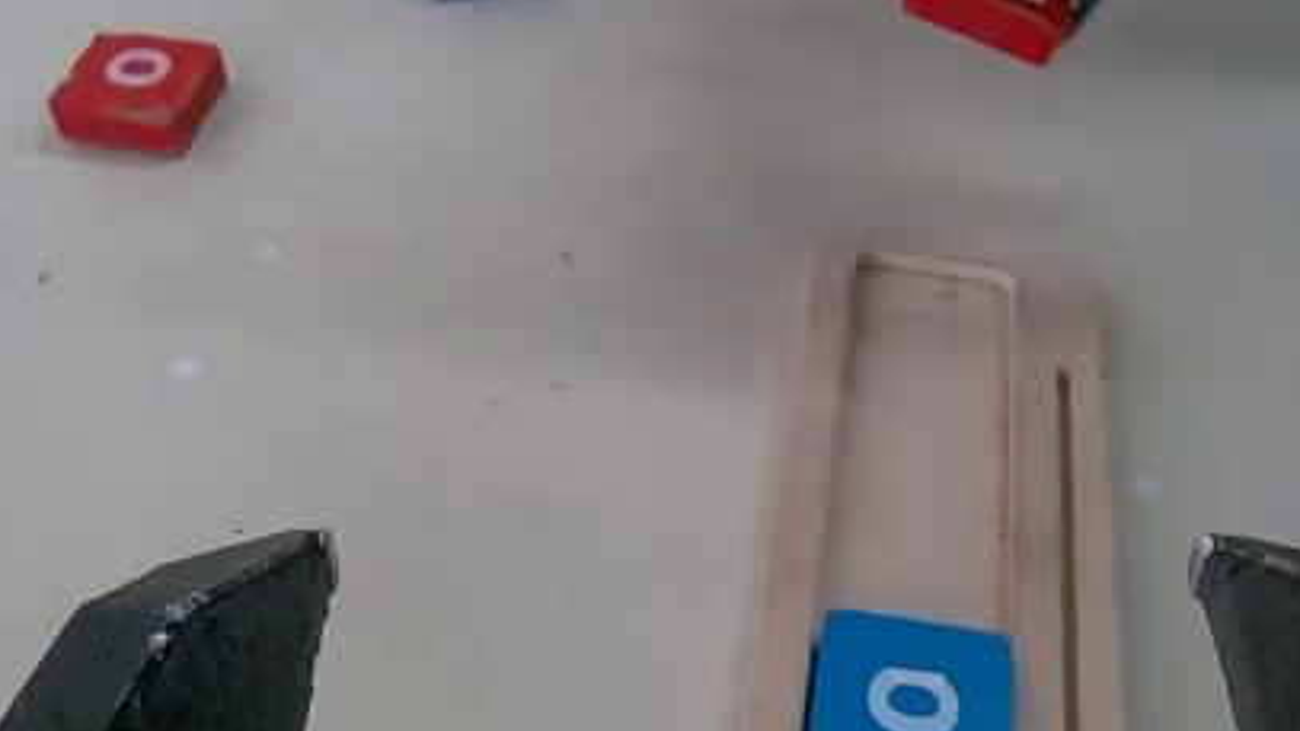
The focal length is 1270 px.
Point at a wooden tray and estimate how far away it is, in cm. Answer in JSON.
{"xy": [947, 483], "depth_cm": 22.8}
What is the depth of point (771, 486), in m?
0.227
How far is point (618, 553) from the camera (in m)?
0.216
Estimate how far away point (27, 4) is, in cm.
30.8
